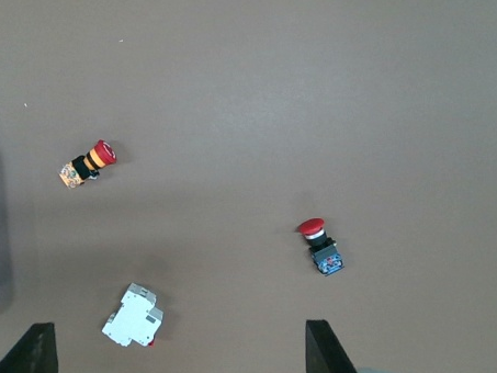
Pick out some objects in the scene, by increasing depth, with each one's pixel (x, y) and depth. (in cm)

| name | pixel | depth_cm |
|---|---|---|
| yellow black toy figure | [76, 172] | 59.5 |
| white toy figure | [137, 319] | 60.5 |
| blue toy figure | [324, 252] | 60.7 |

